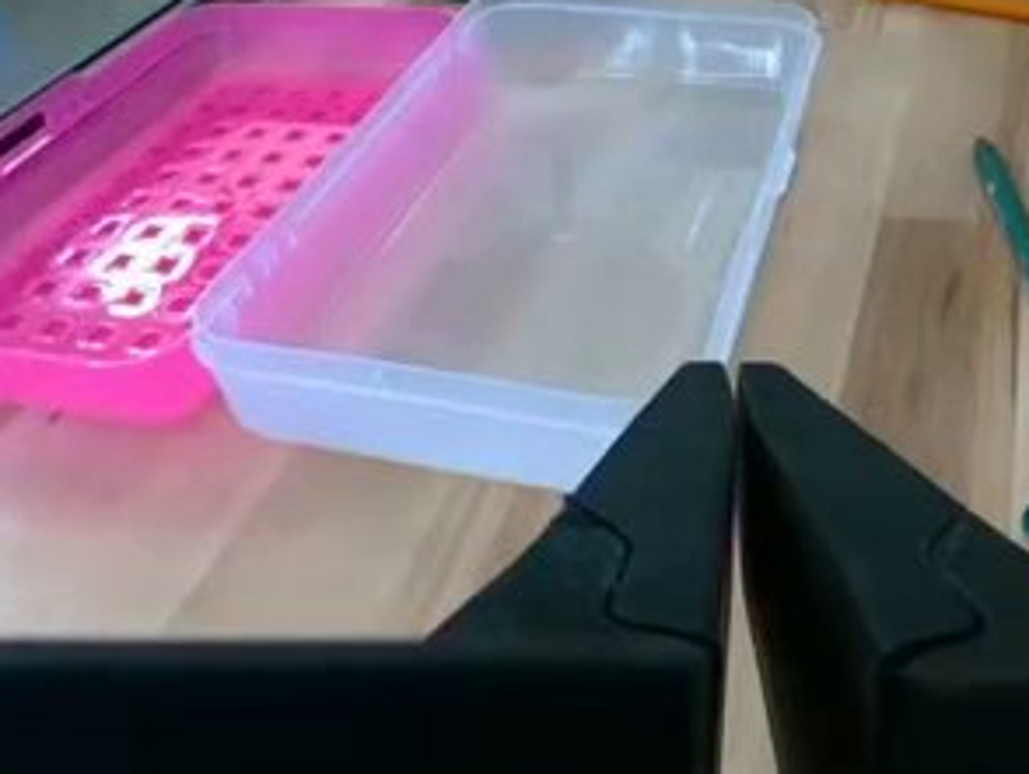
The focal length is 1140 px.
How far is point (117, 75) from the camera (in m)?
0.434
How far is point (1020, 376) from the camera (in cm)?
29.1
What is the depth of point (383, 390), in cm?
26.0
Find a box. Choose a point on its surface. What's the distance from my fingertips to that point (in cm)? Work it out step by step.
Where the fingertips would meet: pixel (746, 423), depth ≈ 11.0 cm
Box: pixel (533, 260), depth ≈ 35.2 cm
Forward = object depth - fingertip depth = 35.2 - 11.0 = 24.2 cm
Right of the fingertips ≈ -4.3 cm
Down from the fingertips ≈ -0.8 cm
Total distance = sqrt(forward^2 + right^2 + down^2) = sqrt(24.2^2 + (-4.3)^2 + (-0.8)^2) = 24.6 cm
